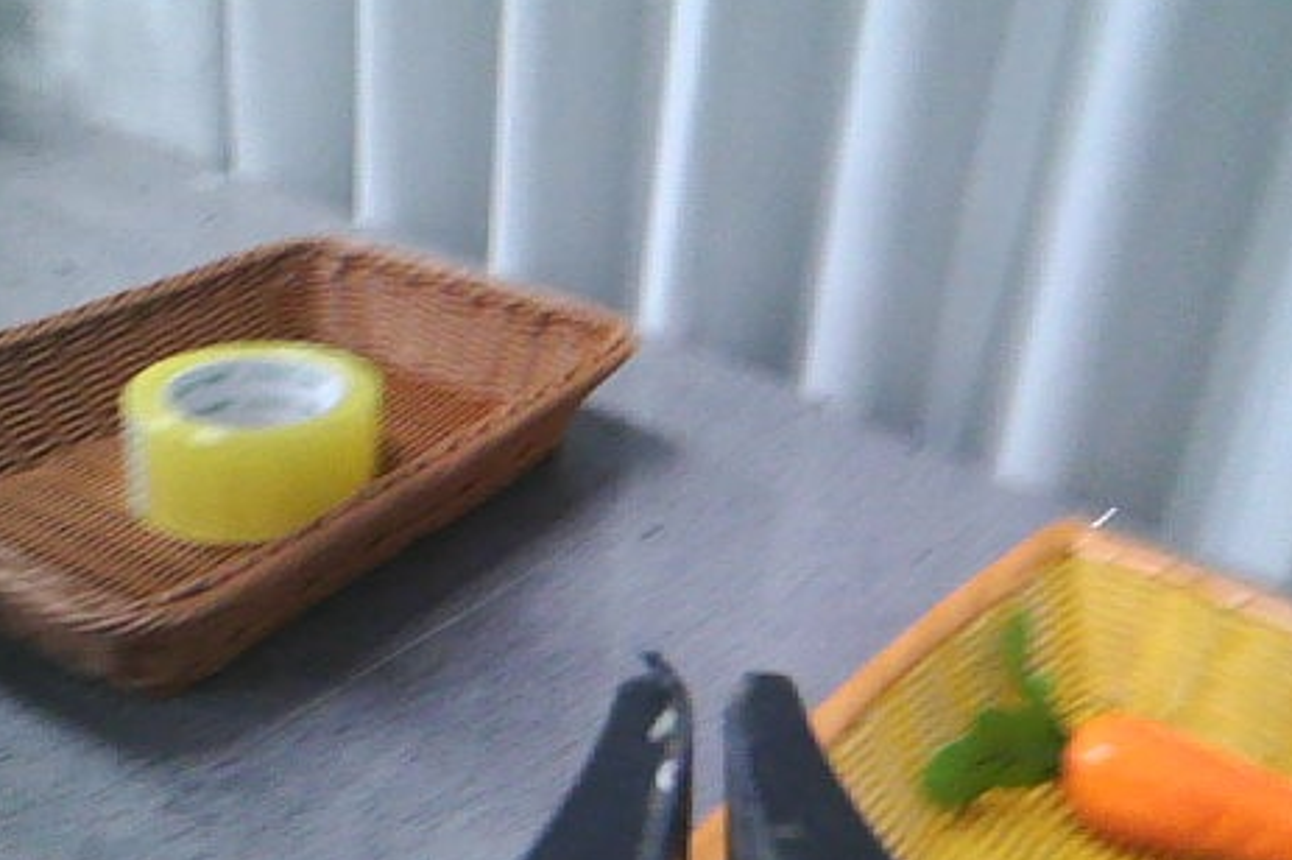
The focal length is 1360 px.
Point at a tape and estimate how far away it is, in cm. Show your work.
Location: (249, 436)
Opposite edges: (124, 442), (375, 442)
Span in pixels = 375 - 124 = 251 px
Real span ≈ 10.7 cm
Depth = focal length * real span / span in pixels = 1360 * 10.7 / 251 = 58.0 cm
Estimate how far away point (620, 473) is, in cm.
71.8
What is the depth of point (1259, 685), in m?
0.533
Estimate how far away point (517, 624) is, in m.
0.590
